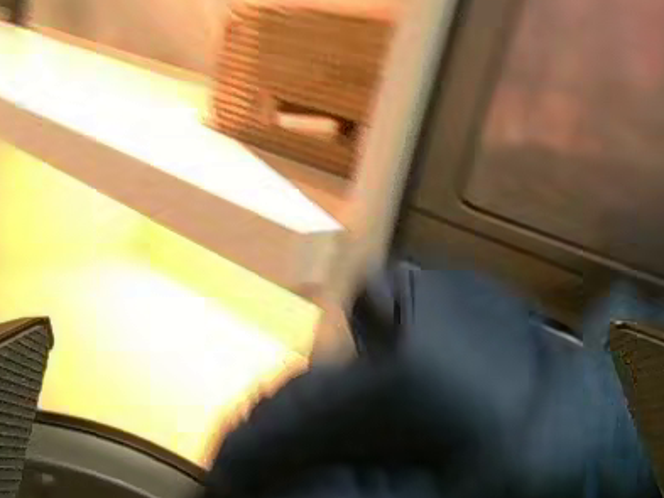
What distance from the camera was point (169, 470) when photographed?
32.5 cm

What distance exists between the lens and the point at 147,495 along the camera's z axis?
0.311 m

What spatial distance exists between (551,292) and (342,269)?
108 mm

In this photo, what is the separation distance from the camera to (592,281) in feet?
1.066

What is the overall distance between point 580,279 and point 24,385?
0.284m

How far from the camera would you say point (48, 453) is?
29.9 cm

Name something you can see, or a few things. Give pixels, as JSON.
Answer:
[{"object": "navy garment", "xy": [428, 438]}]

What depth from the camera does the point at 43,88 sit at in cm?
56.3

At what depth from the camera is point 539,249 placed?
0.337 m

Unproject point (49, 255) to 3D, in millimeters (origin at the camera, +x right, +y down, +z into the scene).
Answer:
(-420, 10, 943)

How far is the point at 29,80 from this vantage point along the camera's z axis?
586 millimetres

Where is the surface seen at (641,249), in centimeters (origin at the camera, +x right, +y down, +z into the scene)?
(13.7, 0.0, 31.2)

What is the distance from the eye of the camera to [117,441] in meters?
0.319
